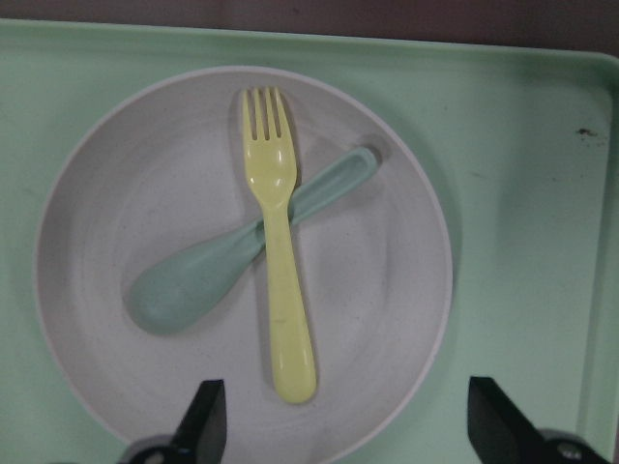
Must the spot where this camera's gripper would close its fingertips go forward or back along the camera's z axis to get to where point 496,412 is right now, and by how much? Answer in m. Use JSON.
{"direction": "back", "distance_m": 0.035}

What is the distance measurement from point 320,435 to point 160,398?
0.289 feet

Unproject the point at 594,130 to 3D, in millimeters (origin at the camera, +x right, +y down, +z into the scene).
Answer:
(147, -52, 235)

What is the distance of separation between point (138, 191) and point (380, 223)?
0.413ft

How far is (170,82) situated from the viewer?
8.00 inches

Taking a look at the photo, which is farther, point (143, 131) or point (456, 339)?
point (456, 339)

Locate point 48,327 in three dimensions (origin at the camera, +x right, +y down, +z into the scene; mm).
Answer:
(-129, 47, 215)

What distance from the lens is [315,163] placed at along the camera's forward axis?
23.1 centimetres

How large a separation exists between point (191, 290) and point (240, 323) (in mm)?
31

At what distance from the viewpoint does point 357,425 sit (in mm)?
227

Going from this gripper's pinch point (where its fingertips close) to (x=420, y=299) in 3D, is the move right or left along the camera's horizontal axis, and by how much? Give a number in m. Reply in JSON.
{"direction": "right", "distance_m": 0.044}

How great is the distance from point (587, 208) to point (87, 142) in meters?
0.254

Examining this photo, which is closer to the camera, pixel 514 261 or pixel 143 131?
pixel 143 131

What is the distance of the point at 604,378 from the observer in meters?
0.246

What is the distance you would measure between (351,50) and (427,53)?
3.9cm

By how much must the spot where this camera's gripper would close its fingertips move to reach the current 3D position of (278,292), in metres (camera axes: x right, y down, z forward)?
(-0.030, -0.028, 0.069)

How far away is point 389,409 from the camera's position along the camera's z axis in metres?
0.222

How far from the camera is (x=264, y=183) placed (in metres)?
0.223

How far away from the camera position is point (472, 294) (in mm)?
242

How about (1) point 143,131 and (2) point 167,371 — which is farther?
(2) point 167,371

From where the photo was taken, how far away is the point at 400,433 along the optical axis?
24.8 centimetres

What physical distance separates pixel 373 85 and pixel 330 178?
5.4cm

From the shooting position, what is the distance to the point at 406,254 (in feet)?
0.773

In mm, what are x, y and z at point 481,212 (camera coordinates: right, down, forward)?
(88, -9, 238)

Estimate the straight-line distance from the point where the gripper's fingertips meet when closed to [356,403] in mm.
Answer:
85
